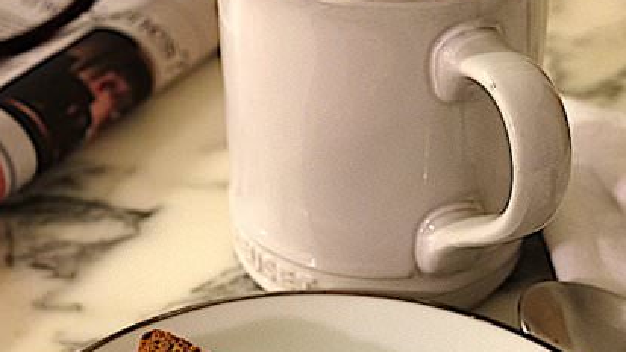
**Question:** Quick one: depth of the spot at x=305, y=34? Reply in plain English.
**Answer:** Approximately 60.9 cm.

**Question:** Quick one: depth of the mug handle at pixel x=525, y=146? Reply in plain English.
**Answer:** Approximately 58.9 cm.

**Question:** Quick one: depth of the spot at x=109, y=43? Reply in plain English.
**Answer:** Approximately 77.3 cm.

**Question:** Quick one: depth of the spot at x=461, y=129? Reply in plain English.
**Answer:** Approximately 62.1 cm.

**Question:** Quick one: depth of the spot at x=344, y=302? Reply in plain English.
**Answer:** Approximately 64.1 cm.

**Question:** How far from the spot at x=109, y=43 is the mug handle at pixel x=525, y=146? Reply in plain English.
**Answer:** Best guess: 22.4 cm.

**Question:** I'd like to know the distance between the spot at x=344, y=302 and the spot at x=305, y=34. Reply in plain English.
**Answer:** Straight line: 8.2 cm.

